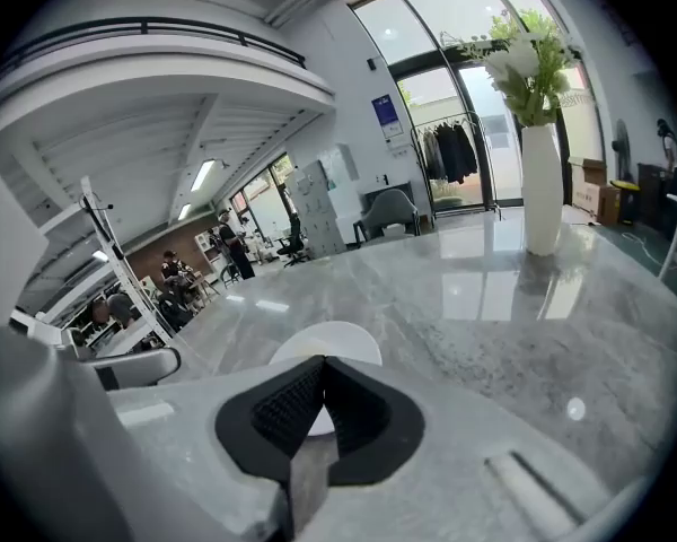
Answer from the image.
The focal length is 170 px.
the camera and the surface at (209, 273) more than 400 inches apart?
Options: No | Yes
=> No
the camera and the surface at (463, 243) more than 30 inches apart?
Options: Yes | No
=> No
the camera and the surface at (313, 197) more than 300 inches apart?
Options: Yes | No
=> No
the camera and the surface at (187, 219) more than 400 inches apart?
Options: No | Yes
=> No
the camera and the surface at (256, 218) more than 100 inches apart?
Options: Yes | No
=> Yes
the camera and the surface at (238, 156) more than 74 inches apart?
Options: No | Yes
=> Yes
